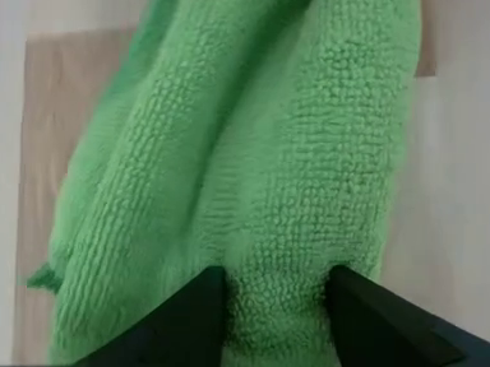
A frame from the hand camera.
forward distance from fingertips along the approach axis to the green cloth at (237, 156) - 1.4 cm
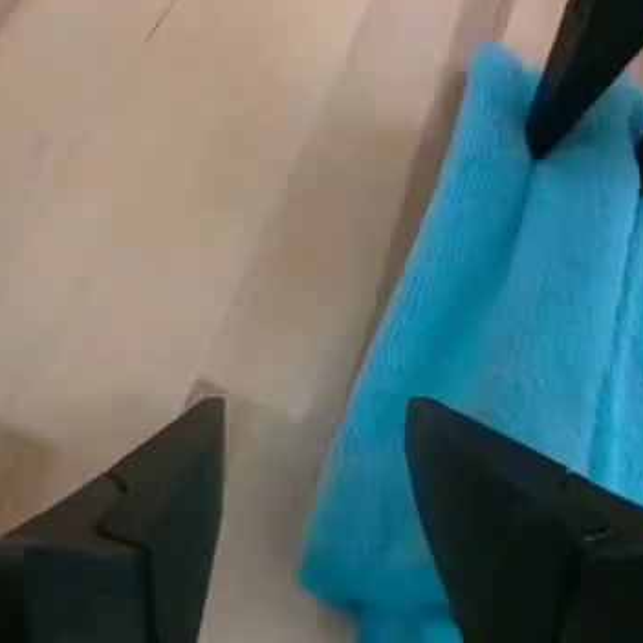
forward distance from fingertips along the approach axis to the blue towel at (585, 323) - 3.9 cm
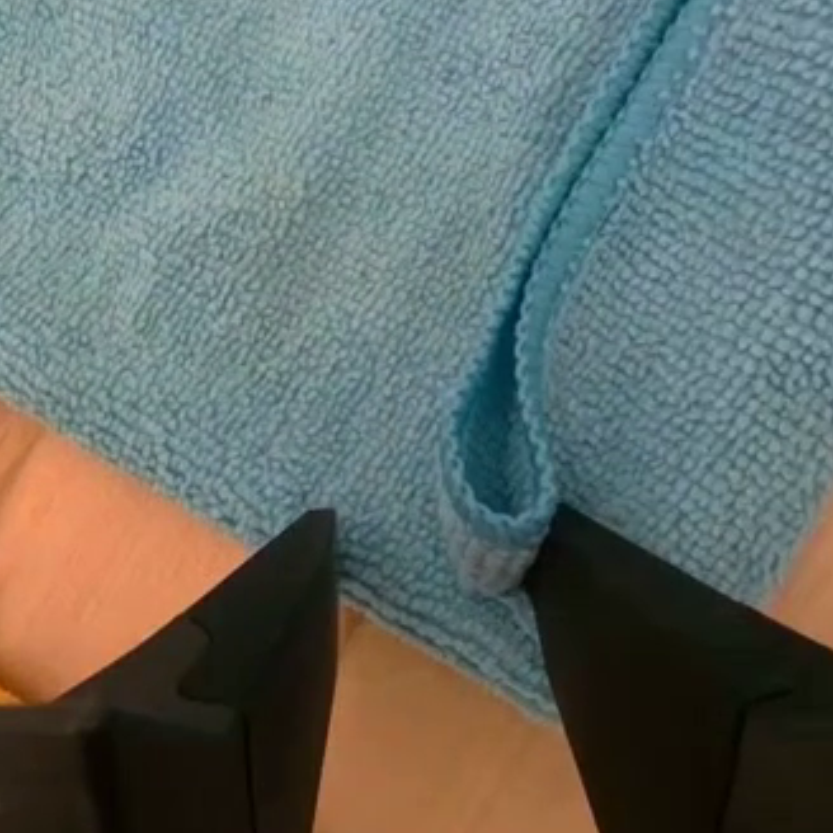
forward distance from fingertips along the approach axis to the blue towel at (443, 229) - 2.2 cm
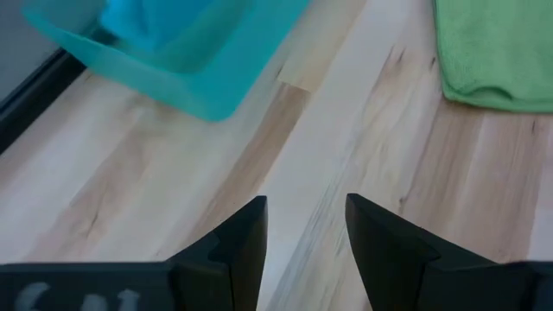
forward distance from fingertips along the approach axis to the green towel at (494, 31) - 17.0 cm
